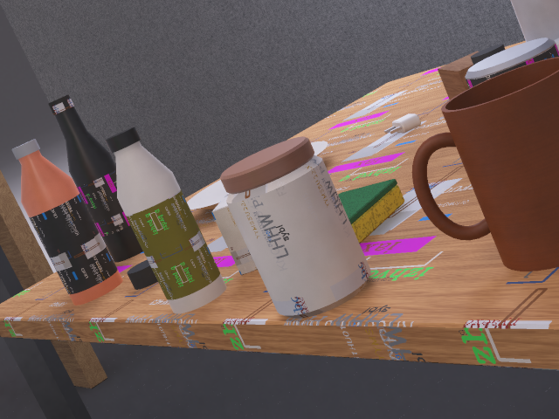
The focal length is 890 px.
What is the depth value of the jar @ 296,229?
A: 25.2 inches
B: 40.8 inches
A
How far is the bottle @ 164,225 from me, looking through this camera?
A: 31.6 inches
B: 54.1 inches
A
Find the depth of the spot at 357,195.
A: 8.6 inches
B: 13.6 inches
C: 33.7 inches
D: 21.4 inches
C
